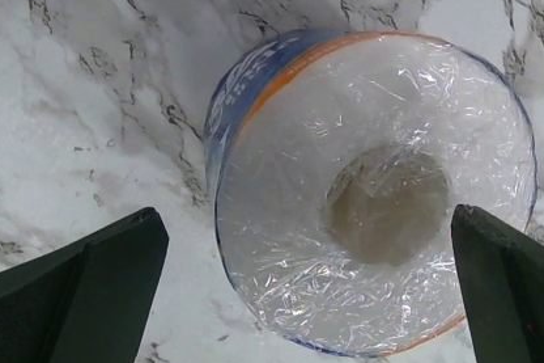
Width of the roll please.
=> Around 10.2 centimeters, I'd say.
